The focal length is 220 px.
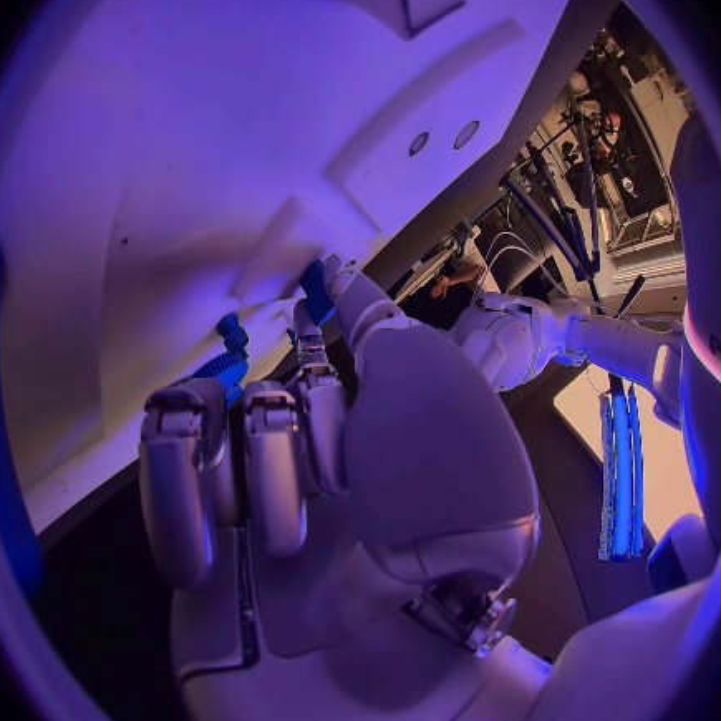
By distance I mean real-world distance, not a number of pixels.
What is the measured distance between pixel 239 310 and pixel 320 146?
0.085 metres

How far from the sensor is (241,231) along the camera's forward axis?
72 mm

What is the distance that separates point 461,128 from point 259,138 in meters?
0.119

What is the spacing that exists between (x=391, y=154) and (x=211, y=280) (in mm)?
93

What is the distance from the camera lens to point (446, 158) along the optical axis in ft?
0.414

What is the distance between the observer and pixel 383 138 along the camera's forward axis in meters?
0.075

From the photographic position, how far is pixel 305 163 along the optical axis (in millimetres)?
69

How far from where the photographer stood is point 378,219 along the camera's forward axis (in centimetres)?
14.4

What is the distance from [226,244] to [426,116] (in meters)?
0.097

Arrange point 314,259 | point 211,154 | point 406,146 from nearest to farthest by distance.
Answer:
point 211,154 → point 406,146 → point 314,259

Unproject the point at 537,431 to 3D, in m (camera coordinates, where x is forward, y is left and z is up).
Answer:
(1.673, -1.669, -0.539)

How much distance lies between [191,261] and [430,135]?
0.389ft

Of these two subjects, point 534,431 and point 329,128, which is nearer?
point 329,128

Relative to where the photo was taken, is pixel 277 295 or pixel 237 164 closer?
pixel 237 164

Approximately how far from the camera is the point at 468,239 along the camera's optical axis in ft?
3.982

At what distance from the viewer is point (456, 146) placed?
0.117 metres

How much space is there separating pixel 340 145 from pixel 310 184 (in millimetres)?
18

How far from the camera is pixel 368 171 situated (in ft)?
0.291

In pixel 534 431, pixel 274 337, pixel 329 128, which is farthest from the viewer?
pixel 534 431

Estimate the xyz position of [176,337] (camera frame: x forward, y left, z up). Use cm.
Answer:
(8.5, 8.8, 0.9)

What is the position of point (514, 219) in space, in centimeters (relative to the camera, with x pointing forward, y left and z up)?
(110.3, -97.1, 71.1)

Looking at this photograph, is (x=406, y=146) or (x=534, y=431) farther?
(x=534, y=431)

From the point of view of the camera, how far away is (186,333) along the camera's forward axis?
0.296ft
